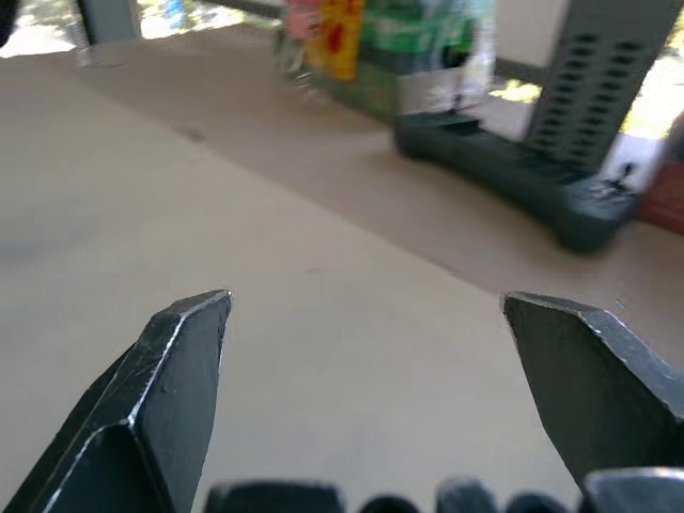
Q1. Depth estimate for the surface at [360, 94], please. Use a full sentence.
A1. The estimated depth of the surface at [360, 94] from the camera is 0.407 m.

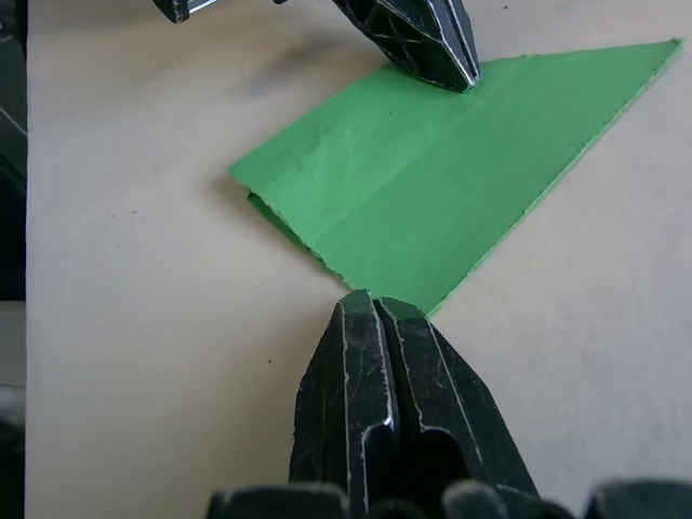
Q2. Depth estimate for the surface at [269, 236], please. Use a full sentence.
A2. The estimated depth of the surface at [269, 236] from the camera is 0.129 m.

